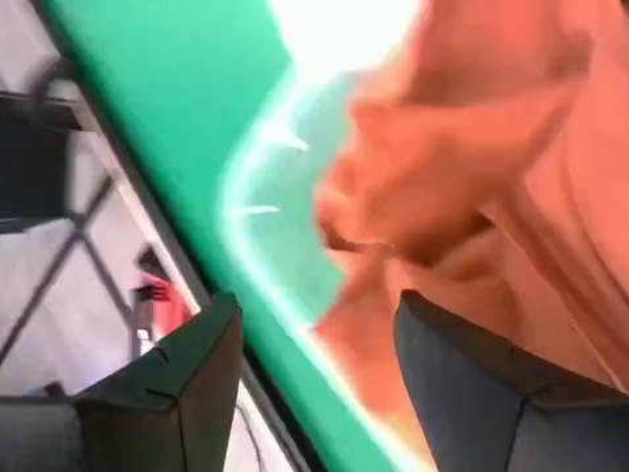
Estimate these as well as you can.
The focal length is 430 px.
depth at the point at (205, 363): 68 millimetres
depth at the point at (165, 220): 423 millimetres
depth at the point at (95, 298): 1952 millimetres
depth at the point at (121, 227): 1772 millimetres
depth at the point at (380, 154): 183 millimetres
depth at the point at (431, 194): 178 millimetres
